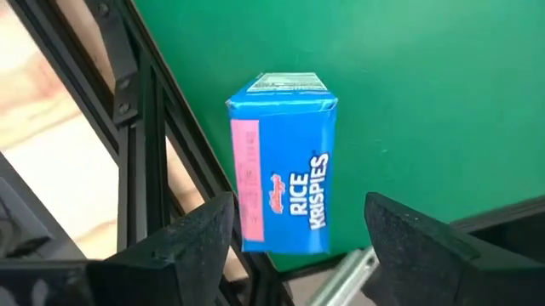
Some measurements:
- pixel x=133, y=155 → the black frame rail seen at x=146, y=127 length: 19 mm
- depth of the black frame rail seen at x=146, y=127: 179 mm
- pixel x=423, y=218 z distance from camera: 80 mm
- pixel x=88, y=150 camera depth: 264 mm
